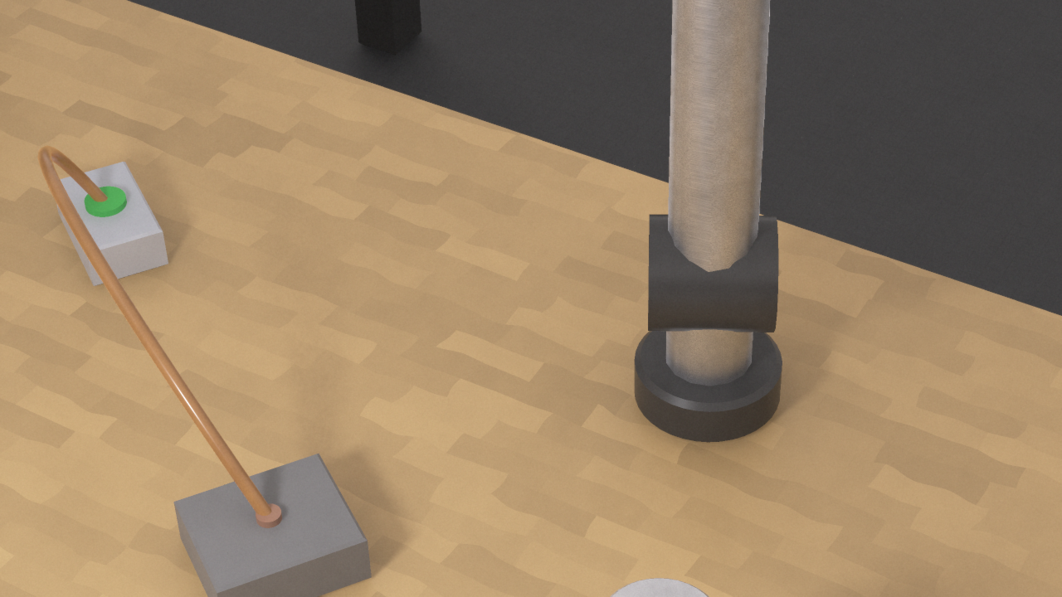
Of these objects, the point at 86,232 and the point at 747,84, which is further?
the point at 86,232

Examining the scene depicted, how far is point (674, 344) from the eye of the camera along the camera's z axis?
138.0cm

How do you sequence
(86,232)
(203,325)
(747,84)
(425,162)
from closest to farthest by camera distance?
(747,84) → (86,232) → (203,325) → (425,162)

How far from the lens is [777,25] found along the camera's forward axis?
3.13 meters

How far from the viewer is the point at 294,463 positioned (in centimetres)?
134.0

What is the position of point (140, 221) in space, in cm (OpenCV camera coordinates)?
(-27.7, -5.5, 153.3)

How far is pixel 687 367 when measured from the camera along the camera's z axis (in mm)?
1383

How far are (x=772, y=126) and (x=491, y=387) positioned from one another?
1.57m

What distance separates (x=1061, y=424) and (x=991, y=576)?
14.6cm

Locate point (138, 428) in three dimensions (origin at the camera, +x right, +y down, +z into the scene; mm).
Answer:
(-258, 86, 1421)

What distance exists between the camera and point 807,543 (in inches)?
52.30

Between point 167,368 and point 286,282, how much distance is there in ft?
0.81

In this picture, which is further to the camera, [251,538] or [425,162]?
[425,162]

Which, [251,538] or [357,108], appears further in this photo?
[357,108]

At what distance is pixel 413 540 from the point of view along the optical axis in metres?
1.34

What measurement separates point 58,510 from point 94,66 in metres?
0.50

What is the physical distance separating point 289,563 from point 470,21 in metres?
1.96

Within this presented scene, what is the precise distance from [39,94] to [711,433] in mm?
652

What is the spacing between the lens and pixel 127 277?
60.60 inches

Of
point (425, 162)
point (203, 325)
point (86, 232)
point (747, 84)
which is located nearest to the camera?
point (747, 84)

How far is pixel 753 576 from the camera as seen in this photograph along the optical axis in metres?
1.31

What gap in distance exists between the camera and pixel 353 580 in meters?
1.31

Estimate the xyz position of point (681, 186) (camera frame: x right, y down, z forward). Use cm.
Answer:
(9.1, -6.8, 130.0)
